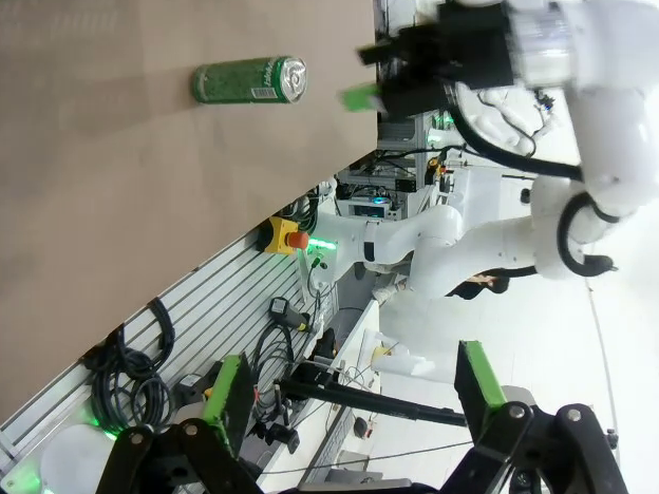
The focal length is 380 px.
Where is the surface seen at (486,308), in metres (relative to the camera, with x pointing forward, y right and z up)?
(4.164, 1.824, -0.714)

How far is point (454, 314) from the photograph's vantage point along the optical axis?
4217 mm

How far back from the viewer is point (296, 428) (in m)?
0.883

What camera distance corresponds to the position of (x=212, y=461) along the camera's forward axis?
8.3 centimetres

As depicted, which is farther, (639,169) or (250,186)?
(250,186)

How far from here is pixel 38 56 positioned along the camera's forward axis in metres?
0.227

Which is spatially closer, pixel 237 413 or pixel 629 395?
pixel 237 413

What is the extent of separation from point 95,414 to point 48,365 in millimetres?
218

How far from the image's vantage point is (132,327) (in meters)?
0.538

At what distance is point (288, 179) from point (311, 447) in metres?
0.754

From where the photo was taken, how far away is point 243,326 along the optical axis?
0.820m

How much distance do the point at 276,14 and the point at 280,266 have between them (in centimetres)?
58.0

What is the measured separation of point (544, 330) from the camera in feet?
11.793

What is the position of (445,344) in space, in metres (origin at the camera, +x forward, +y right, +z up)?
(3.816, 1.217, -1.025)

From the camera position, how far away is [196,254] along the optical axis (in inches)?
18.44

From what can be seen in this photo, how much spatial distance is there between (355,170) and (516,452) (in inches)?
117.73

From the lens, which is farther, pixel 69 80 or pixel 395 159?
pixel 395 159
